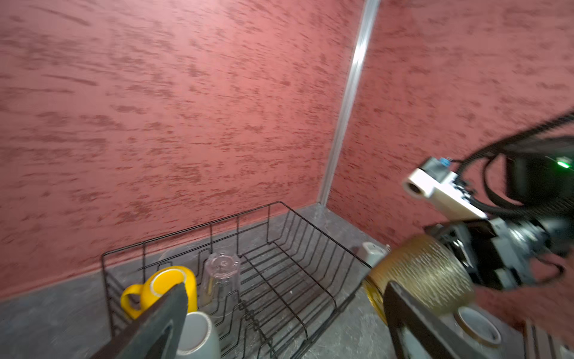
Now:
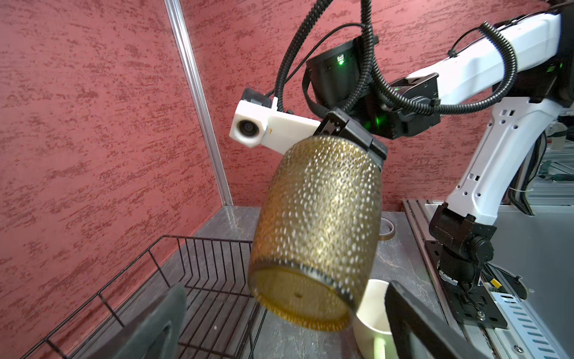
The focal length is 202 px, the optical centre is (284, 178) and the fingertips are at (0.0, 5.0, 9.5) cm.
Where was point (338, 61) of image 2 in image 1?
[559, 164]
